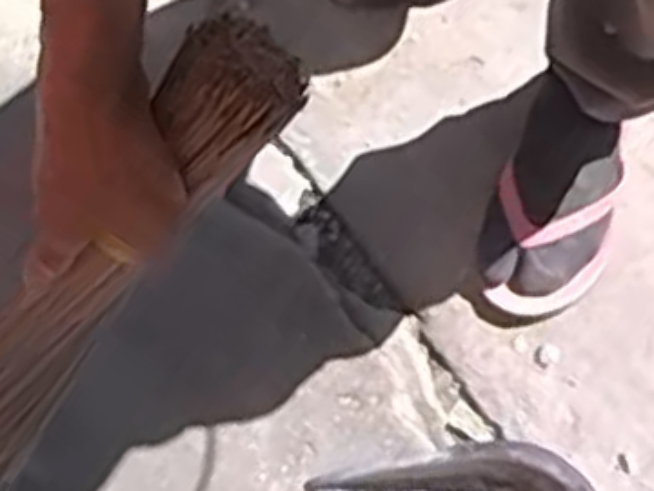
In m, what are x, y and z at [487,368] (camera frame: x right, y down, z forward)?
(0.137, 0.106, 0.977)

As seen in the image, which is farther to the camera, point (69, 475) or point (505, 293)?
point (505, 293)

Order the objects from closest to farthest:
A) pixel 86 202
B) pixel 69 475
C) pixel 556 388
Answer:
pixel 86 202 < pixel 69 475 < pixel 556 388

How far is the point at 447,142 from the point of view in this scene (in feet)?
3.375

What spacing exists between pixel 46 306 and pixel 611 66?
0.486 metres

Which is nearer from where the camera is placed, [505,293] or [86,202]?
[86,202]

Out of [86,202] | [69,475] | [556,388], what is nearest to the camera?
[86,202]

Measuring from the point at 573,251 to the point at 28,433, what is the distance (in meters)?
0.528

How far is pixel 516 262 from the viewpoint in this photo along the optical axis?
3.189 ft

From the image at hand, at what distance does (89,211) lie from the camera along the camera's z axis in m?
0.497

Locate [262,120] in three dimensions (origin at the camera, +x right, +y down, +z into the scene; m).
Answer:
(-0.028, -0.054, 0.474)

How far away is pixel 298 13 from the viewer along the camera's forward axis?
1.068 m

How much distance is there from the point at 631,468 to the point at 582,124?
29.8 centimetres

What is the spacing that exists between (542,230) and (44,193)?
1.867 ft

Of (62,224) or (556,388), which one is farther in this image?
(556,388)

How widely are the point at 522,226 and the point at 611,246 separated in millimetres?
85

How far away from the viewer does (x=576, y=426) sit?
96.7 centimetres

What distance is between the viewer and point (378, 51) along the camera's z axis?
1.066m

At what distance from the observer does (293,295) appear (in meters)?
0.960

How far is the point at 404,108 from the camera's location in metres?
1.046

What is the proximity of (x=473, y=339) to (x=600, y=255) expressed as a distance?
0.132 metres

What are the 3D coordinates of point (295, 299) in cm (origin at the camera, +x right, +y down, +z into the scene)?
(-2.8, 4.6, 95.9)

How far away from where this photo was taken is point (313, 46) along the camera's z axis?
1055 mm
